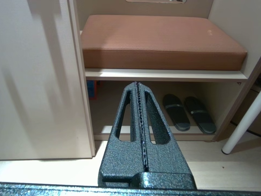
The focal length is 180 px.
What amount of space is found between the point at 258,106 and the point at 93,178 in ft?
2.516

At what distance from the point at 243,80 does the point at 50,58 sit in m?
0.733

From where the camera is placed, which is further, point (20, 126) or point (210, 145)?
point (210, 145)

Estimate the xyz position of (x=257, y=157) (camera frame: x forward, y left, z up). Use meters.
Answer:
(0.948, -0.661, -0.312)

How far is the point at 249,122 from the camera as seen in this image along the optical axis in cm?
78.4

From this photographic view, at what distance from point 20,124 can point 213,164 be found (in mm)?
915

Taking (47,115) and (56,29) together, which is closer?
(56,29)

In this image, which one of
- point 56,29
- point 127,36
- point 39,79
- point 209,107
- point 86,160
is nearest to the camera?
point 56,29

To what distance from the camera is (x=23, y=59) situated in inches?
19.90

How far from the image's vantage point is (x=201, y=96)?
43.08 inches

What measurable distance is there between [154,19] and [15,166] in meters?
1.035

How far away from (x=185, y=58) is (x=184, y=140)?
481mm

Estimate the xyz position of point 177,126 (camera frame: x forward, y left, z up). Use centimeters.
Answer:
(95.1, -24.9, -15.3)

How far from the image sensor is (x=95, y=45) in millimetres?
682

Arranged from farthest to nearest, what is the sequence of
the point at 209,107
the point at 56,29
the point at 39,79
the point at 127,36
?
the point at 209,107, the point at 127,36, the point at 39,79, the point at 56,29

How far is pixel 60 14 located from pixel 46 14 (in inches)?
1.38

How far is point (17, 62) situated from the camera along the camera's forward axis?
511 millimetres

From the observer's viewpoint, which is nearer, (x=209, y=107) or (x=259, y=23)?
(x=259, y=23)

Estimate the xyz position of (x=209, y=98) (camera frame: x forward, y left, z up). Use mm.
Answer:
(1009, -439, -4)

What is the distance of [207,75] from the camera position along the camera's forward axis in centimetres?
73.0

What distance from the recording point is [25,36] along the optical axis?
0.465 metres

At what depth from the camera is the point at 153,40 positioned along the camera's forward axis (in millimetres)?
740

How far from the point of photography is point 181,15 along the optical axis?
1.022 meters
